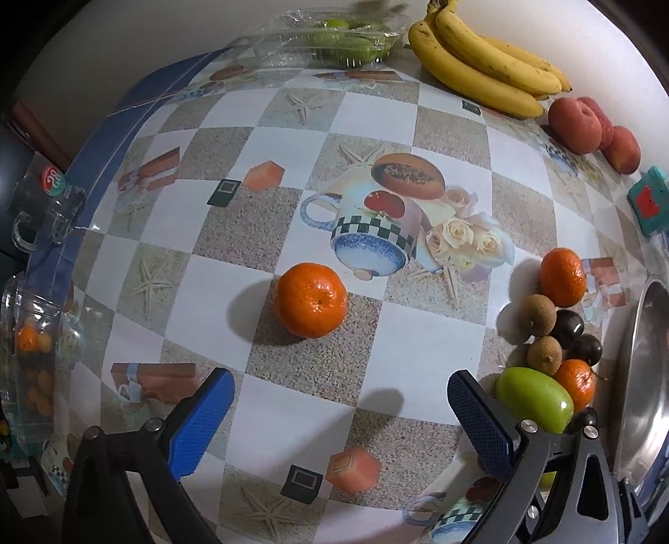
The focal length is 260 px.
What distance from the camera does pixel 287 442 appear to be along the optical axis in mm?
128

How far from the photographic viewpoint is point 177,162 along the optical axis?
0.593ft

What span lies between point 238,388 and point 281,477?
0.197ft

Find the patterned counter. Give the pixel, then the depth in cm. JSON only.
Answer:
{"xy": [376, 138], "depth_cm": 17.2}

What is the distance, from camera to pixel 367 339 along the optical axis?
0.141 metres

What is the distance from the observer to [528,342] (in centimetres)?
13.4

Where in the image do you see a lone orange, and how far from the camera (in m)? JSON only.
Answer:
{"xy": [312, 306], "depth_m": 0.116}

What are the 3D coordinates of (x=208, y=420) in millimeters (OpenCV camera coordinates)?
(-49, 48, 80)

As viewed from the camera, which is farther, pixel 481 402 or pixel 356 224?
pixel 356 224

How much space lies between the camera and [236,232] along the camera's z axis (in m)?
0.160

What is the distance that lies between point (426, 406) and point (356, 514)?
8.2 centimetres

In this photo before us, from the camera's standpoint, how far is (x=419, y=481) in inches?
4.62

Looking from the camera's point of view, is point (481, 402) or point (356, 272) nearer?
point (481, 402)

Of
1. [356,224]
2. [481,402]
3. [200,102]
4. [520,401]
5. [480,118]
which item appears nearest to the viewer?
[481,402]

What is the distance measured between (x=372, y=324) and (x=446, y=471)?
10.4 centimetres

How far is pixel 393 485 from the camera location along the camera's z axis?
0.118 metres

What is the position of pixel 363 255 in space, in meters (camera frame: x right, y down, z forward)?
(0.015, -0.023, 0.152)

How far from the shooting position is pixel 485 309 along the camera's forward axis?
0.463 ft

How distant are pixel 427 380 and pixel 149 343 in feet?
0.612
